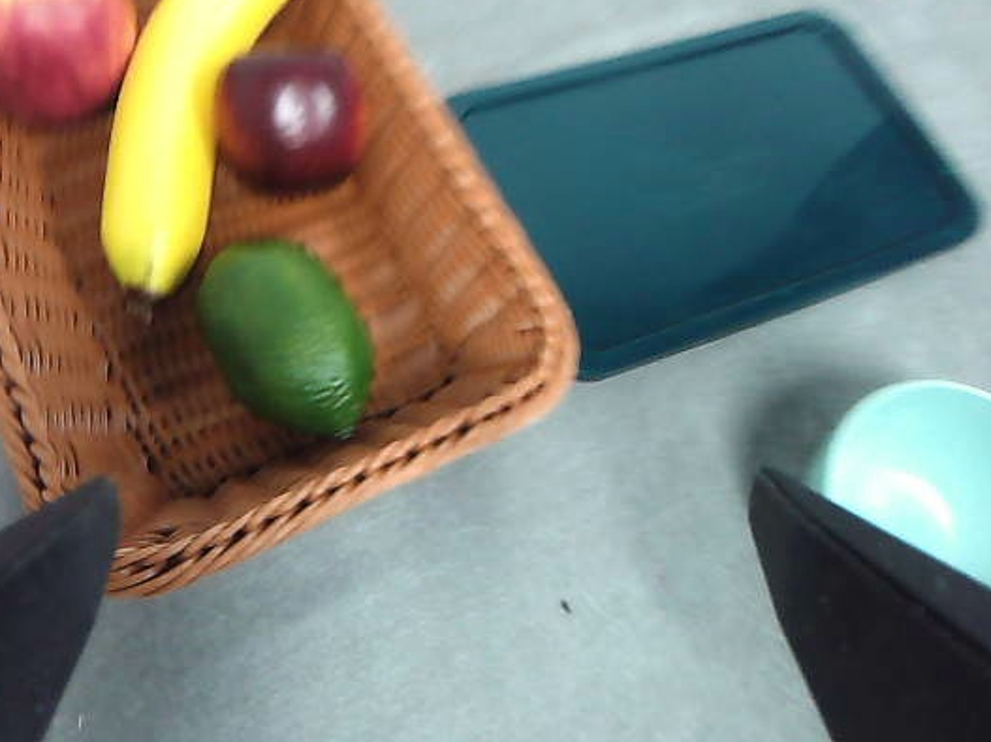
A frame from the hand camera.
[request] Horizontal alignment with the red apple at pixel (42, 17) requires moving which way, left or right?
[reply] Left!
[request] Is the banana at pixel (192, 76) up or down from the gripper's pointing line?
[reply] To aim directly at the banana at pixel (192, 76), the end effector must shift, in its own frame, up.
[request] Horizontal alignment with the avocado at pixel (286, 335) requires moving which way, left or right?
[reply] Left!
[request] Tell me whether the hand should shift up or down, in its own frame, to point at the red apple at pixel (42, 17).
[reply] To aim directly at the red apple at pixel (42, 17), the end effector must shift, in its own frame, up.
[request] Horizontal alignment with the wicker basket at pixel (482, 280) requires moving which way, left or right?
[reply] Right!
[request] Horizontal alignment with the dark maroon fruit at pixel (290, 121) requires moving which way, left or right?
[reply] Left!
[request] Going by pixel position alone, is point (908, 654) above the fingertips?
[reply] No.
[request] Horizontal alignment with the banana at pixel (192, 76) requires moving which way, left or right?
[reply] Left!
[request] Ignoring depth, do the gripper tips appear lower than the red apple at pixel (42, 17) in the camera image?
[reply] Yes.
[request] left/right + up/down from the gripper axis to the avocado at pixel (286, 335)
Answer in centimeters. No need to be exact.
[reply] In the tool frame, pointing the fingers straight at the avocado at pixel (286, 335) calls for a shift of 6 centimeters left and 5 centimeters down.
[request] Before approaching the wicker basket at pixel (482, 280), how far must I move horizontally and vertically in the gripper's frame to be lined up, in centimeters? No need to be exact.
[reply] It's 2 centimeters right and 5 centimeters down in the gripper's frame.
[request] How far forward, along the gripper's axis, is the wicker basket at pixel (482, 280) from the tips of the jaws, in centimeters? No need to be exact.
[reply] Around 22 centimeters forward.
